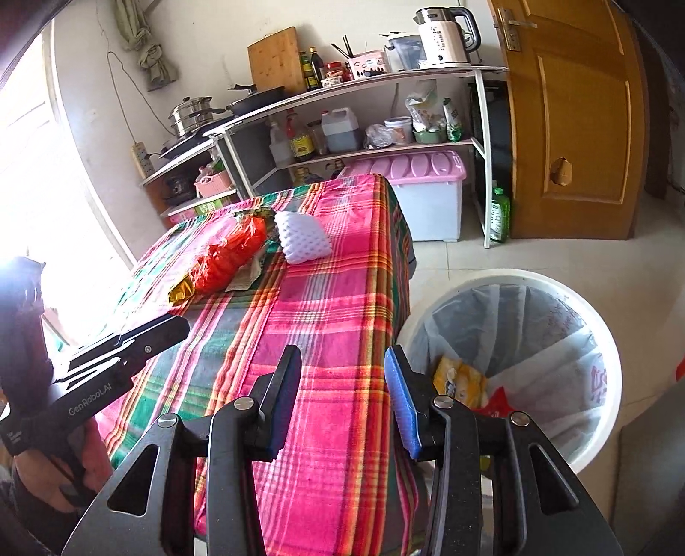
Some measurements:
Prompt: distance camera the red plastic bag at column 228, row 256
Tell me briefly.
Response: 29.5 cm, roughly.

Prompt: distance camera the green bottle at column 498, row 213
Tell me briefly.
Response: 88.4 cm, roughly.

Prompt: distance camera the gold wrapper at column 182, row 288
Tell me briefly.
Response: 31.8 cm, roughly.

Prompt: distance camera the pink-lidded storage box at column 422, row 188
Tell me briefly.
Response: 90.7 cm, roughly.

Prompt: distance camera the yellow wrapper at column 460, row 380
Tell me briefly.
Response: 30.4 cm, roughly.

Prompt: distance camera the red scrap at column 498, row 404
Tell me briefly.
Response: 30.6 cm, roughly.

